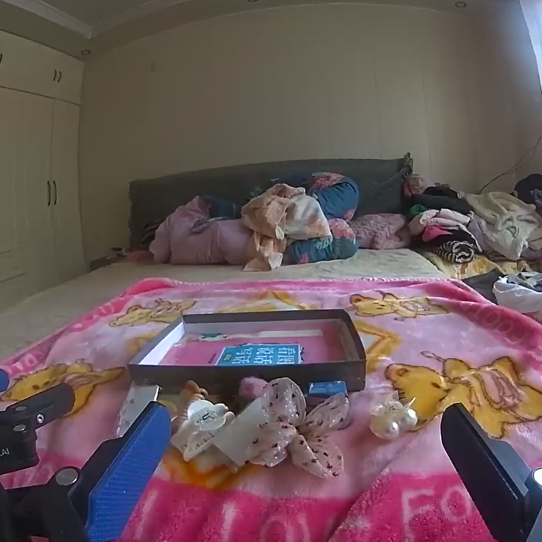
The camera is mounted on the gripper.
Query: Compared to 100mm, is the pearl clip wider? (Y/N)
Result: N.
